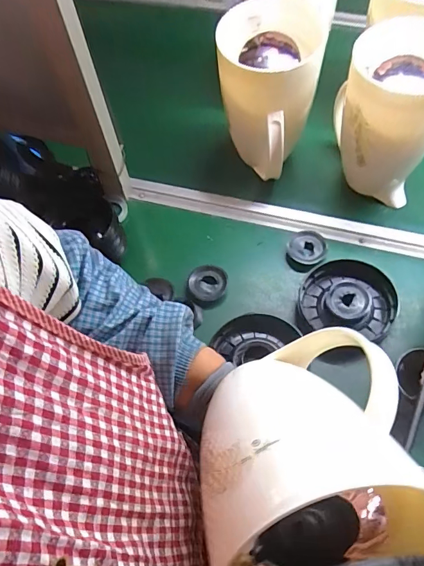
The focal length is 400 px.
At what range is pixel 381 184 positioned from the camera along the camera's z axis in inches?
26.61

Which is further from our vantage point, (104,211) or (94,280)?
(104,211)

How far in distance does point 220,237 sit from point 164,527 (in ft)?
1.598

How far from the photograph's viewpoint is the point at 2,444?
19.0 cm

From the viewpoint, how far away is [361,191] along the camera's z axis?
69.5cm

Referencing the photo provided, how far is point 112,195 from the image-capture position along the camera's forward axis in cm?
71.9

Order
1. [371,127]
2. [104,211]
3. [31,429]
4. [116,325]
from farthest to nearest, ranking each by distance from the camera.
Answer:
[104,211] > [371,127] > [116,325] > [31,429]

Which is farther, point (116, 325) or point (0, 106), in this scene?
point (0, 106)

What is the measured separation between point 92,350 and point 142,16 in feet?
2.770

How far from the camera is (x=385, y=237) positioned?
25.78 inches

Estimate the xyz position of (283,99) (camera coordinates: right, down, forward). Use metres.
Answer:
(0.101, -0.238, 0.646)

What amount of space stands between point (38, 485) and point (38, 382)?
5.8 cm

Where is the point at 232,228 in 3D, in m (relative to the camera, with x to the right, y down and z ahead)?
(0.033, -0.070, 0.686)

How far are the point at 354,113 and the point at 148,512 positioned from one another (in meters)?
0.566

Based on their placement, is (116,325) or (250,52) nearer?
(116,325)

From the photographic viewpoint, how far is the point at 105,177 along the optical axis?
28.03 inches

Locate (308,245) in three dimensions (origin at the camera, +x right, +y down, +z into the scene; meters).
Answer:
(0.148, -0.042, 0.646)

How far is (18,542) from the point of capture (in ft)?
0.523

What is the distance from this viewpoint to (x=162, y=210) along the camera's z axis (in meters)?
0.709

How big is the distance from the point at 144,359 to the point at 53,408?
0.093 meters

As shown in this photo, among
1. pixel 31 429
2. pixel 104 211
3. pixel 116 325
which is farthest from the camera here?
pixel 104 211

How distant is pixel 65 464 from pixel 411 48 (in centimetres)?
65.2

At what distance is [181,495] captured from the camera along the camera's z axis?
29.1 cm
